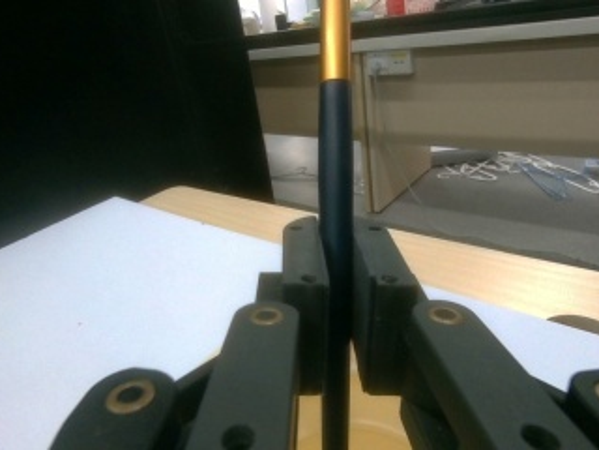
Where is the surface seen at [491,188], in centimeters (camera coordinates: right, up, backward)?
(83.1, 15.8, -177.1)

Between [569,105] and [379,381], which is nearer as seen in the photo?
[379,381]

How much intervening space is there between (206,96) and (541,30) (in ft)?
3.187

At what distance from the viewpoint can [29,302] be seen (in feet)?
1.170

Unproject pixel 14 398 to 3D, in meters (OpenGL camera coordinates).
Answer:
(-0.186, -0.113, -0.258)

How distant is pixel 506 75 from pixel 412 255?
108.3 centimetres

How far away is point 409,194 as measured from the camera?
72.15 inches

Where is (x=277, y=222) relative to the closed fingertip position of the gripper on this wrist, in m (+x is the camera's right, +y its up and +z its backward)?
(-0.032, 0.012, -0.355)

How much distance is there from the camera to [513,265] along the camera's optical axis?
13.35 inches

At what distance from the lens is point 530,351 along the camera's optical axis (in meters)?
0.238

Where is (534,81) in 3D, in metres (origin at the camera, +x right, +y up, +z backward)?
(0.675, 0.412, -1.175)

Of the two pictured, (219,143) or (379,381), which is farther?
(219,143)

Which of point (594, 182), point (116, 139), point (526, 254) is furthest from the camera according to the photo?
point (594, 182)

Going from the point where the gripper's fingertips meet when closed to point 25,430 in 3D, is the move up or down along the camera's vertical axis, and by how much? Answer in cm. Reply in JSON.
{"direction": "down", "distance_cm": 11.3}

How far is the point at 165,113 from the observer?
126.2cm

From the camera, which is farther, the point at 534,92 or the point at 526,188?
the point at 526,188

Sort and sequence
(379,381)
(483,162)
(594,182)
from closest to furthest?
(379,381) < (594,182) < (483,162)

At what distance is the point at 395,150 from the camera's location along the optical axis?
168.1 cm

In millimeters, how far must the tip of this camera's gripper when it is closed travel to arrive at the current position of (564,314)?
252

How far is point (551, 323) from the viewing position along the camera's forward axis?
0.835ft

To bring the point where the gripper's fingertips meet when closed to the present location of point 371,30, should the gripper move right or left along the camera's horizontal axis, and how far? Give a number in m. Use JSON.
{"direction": "right", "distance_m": 0.170}

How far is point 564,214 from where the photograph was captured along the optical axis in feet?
4.984

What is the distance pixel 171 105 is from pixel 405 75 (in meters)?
0.783

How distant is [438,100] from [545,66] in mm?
311

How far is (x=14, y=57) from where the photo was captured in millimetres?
886

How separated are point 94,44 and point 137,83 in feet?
0.491

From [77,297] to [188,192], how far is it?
0.265 m
